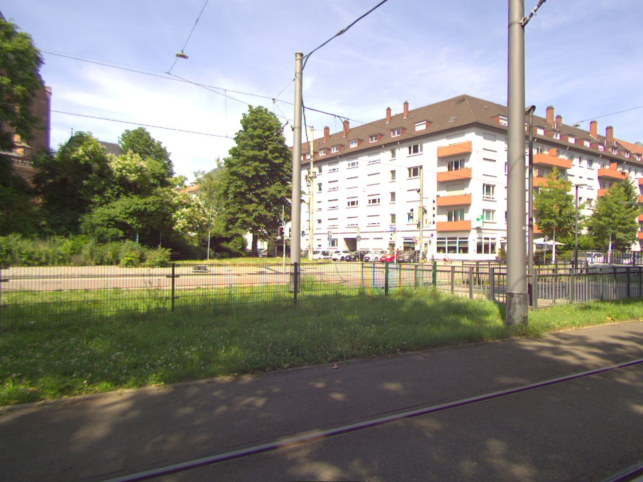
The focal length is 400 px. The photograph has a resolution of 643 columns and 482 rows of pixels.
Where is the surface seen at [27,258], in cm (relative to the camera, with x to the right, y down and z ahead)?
(-1855, 105, 2523)

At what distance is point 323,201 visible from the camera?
63990mm

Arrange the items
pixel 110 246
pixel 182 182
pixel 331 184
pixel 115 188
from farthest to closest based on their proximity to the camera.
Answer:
pixel 331 184 > pixel 182 182 > pixel 115 188 > pixel 110 246

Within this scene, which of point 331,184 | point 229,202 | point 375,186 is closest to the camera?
point 229,202

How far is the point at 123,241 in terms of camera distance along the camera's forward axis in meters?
26.8

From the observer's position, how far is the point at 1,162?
29.4 meters

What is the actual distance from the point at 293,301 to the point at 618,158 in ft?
238

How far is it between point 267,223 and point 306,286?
30.0 meters

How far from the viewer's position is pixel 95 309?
7.93m

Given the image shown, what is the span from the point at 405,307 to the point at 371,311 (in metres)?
0.84

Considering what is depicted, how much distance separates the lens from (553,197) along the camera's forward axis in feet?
122

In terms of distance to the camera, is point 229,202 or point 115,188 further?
point 229,202

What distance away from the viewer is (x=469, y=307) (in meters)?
8.32

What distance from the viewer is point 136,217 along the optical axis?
3017 cm

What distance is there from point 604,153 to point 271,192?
171 ft

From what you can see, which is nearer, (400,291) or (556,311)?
(556,311)

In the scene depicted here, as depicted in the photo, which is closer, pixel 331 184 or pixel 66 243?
pixel 66 243

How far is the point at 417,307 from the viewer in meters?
8.53

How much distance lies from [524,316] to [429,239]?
4267 cm

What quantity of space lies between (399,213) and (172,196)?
30.5m

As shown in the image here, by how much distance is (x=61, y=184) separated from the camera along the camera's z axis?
33.7 meters

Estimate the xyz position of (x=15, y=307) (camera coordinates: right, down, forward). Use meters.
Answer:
(-6.47, 1.35, 8.47)

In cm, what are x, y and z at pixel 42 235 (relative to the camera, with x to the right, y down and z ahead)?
(-2101, -39, 3014)
